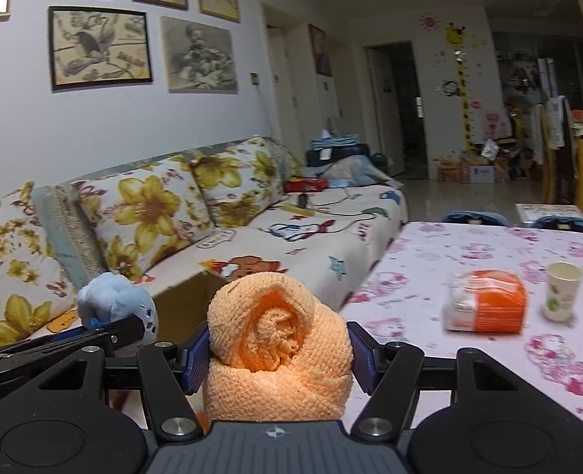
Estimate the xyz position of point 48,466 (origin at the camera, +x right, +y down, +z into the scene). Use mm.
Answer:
(-43, 39, 38)

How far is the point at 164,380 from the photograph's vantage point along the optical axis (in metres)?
0.072

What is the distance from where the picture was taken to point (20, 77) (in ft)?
2.496

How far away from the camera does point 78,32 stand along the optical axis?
95.0 centimetres

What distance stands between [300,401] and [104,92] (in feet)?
4.545

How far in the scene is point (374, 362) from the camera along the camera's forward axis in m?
0.097

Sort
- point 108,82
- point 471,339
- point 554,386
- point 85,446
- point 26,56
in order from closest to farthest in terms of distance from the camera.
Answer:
point 85,446 → point 554,386 → point 471,339 → point 26,56 → point 108,82

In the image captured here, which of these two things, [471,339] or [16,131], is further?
[16,131]

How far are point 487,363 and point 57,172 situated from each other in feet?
4.010

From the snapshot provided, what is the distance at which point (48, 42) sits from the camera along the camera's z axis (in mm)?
837

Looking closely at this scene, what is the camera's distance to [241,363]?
0.111 m

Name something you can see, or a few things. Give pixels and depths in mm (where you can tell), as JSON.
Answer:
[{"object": "pink printed cloth", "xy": [524, 346]}, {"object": "orange plush toy", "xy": [277, 346], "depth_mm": 114}, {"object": "paper cup", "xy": [562, 292], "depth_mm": 301}, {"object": "orange-and-white packet", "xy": [485, 307], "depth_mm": 310}]

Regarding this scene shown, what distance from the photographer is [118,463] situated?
0.042 metres

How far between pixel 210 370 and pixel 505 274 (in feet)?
1.131

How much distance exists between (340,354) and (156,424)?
72 mm

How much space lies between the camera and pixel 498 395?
0.197 feet

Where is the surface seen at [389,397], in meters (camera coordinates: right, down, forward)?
(0.022, 0.035, 0.067)

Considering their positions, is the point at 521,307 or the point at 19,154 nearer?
the point at 521,307
